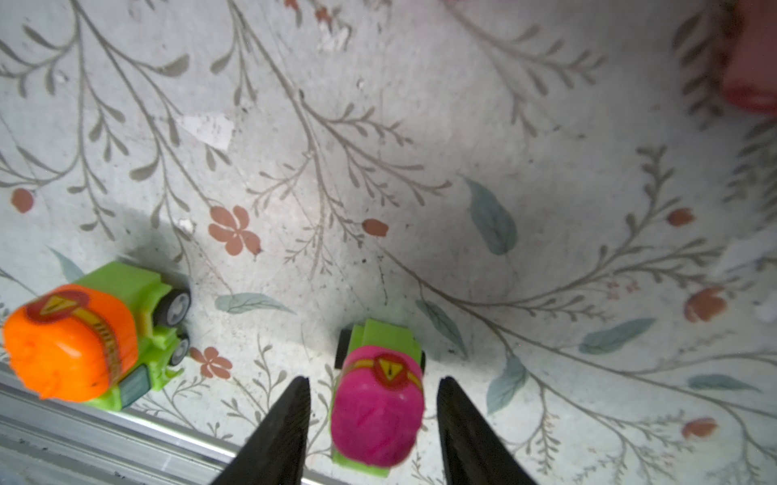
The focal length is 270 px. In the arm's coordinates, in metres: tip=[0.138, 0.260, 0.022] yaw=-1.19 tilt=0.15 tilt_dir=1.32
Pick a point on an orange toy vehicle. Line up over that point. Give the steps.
Orange toy vehicle: pixel (95, 340)
Going straight down, the gripper lands at: (371, 391)
Offset right in the image ≈ -0.073 m
Offset up in the image ≈ 0.029 m
Image right, in the arm's axes = (cos(yaw), sin(yaw)) = (cos(-1.19), sin(-1.19)) = (0.372, -0.928)
Image up, in the arm's axes = (-sin(yaw), cos(yaw)) = (0.928, 0.372)
Move = offset right * image right + offset up * image up = -0.073 * (0.372, -0.928) + 0.029 * (0.928, 0.372) = (0.000, 0.079) m
Target = tip + move = (0.138, 0.260) + (0.000, 0.079) = (0.138, 0.339) m
Length of the move = sqrt(0.000^2 + 0.079^2) = 0.079 m
Already lined up (within 0.02 m)? 0.079 >= 0.02, so no
